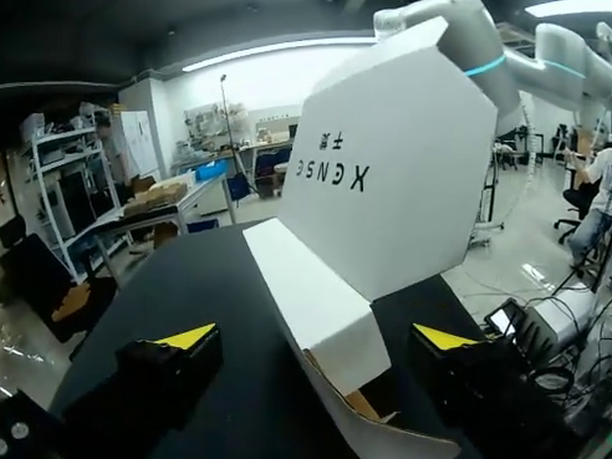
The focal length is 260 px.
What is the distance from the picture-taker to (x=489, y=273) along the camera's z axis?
4.860ft

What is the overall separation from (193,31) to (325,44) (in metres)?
2.411

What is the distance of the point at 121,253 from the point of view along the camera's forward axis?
2832 millimetres

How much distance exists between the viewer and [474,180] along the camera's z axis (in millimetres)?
88

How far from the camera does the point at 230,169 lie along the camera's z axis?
4238mm

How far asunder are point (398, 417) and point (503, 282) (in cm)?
167.6

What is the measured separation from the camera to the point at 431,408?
20.7cm

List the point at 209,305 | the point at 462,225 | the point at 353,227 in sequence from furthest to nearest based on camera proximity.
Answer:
the point at 209,305 → the point at 353,227 → the point at 462,225

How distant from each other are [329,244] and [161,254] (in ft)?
2.291

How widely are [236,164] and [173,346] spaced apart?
14.351 ft

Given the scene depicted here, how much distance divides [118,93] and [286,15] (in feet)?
10.578

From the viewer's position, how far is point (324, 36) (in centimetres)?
355.7

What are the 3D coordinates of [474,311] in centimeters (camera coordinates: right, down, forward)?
(96.8, 46.7, 122.6)

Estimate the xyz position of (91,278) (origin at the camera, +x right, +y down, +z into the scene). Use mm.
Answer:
(-1450, 307, 1298)

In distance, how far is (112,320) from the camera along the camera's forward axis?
0.426 metres

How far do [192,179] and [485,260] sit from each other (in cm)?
226.0

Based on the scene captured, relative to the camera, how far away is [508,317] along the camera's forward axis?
3.148 ft

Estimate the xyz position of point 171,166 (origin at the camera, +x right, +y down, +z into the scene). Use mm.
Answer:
(-2399, -1142, 4119)

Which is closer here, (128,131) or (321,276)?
(321,276)

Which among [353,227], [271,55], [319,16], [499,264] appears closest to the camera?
[353,227]

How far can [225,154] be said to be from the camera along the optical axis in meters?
4.142

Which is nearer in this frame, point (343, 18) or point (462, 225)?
point (462, 225)

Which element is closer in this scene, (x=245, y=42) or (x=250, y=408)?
(x=250, y=408)
